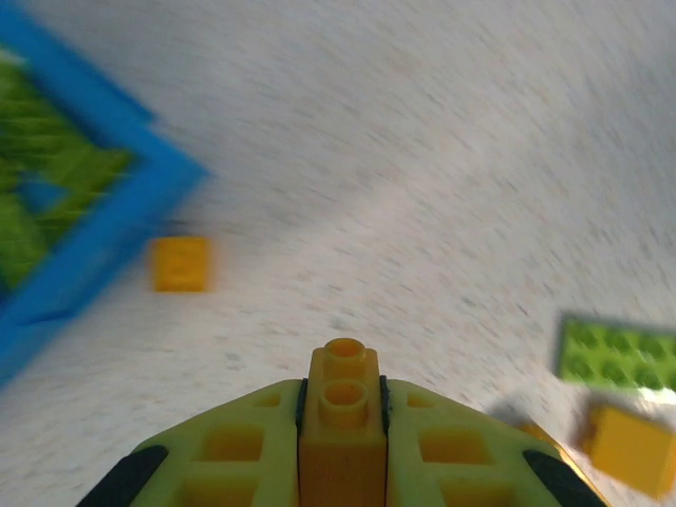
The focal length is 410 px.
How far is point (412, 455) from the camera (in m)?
0.061
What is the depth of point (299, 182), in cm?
24.0
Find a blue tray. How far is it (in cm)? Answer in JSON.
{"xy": [107, 240], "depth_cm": 19.8}
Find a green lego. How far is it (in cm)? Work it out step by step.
Location: (604, 354)
Endpoints: (614, 388), (623, 325)
Span in the image = sqrt((623 - 614)**2 + (388 - 325)**2) = 64 px
Actual span ~ 3.2 cm
Distance from the camera = focal length * actual span / span in the image = 410 * 3.2 / 64 = 20.5 cm
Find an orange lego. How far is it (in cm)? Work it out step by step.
Location: (343, 440)
Endpoints: (302, 422), (382, 422)
Span in the image = 382 - 302 = 80 px
Actual span ~ 1.4 cm
Distance from the camera = focal length * actual span / span in the image = 410 * 1.4 / 80 = 7.2 cm
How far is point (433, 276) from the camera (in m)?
0.227
